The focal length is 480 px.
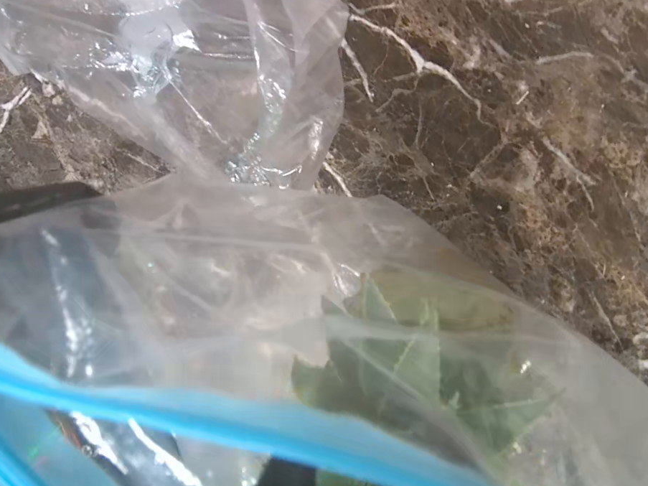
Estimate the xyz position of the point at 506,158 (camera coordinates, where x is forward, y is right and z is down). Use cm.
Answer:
(35.0, 14.0, -6.0)

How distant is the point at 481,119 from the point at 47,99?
0.38 m

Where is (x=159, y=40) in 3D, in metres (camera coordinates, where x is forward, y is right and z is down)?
(0.347, -0.118, -0.138)

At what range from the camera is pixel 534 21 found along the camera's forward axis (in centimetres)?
34.1

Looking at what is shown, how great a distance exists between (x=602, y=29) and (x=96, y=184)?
1.406 ft

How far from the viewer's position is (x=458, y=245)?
36.0 cm

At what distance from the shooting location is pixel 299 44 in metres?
0.26

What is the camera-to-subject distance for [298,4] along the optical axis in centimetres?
25.3

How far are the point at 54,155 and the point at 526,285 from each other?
1.341 feet

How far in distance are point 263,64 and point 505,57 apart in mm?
194

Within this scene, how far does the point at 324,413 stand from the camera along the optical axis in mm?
88

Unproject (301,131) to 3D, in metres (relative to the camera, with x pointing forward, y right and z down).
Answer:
(0.308, -0.014, -0.068)

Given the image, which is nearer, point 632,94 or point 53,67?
point 632,94

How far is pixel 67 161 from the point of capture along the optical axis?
43.9 centimetres

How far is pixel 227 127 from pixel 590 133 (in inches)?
10.53

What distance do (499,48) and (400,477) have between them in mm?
345

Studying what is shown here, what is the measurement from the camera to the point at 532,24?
34.2 centimetres

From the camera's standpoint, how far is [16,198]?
0.12 m

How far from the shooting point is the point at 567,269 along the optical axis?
0.34 m
